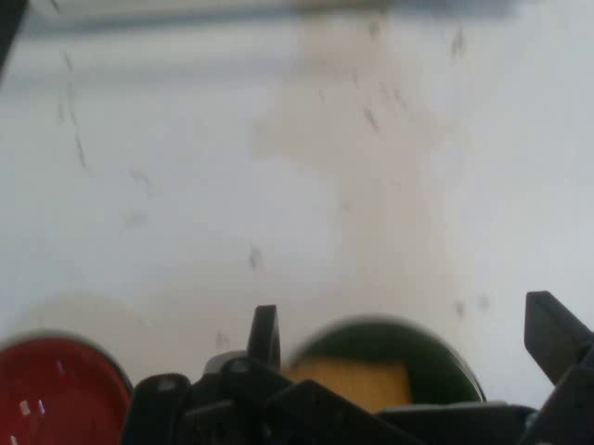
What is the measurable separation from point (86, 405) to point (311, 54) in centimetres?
35.6

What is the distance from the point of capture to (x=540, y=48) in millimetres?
510

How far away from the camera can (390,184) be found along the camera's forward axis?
1.582ft

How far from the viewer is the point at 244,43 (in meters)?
0.54

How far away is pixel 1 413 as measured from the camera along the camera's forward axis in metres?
0.42

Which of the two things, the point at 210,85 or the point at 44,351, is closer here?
the point at 44,351

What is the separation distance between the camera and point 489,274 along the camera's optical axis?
454mm

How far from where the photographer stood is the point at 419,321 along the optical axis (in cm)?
44.7

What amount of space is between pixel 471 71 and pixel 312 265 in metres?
0.23

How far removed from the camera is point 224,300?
462mm

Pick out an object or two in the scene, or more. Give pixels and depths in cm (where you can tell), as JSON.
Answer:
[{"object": "bowl", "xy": [58, 389], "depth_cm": 43.0}, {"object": "toast", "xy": [349, 378]}]

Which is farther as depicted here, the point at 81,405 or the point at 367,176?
the point at 367,176

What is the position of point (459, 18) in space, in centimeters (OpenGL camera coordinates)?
(15.1, 19.0, -52.6)

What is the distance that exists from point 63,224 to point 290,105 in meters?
0.23

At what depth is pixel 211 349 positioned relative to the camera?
1.480 feet

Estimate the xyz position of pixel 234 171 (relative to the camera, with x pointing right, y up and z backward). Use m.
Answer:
(-0.056, 0.045, -0.496)

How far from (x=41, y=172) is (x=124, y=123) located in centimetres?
8.6
